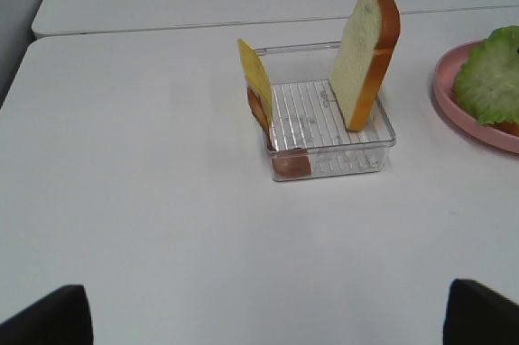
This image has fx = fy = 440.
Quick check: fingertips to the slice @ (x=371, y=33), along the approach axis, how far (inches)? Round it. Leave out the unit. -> 15
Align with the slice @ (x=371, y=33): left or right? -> right
